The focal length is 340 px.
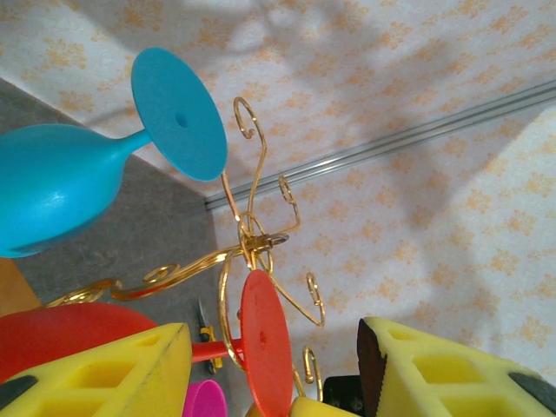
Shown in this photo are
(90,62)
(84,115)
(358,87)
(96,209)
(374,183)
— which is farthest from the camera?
(374,183)

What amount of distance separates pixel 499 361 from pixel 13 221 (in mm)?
247

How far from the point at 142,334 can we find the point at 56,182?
0.512 feet

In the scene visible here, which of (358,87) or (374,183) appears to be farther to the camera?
(374,183)

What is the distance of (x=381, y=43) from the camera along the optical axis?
555 mm

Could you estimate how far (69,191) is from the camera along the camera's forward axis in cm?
20.1

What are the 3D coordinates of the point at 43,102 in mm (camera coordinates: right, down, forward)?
(-352, -164, 517)

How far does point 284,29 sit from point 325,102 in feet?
0.687

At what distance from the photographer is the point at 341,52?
556 millimetres

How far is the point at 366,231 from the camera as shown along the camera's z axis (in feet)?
2.752

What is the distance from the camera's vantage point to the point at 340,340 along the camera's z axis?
79.5cm

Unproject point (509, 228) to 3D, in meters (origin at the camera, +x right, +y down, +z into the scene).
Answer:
(0.513, 0.041, 0.737)

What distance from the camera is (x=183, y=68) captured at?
0.199 metres

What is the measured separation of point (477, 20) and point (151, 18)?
502 mm

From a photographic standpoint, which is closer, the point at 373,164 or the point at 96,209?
the point at 96,209

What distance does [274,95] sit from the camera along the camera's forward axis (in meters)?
0.625

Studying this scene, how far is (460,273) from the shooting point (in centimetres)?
74.8
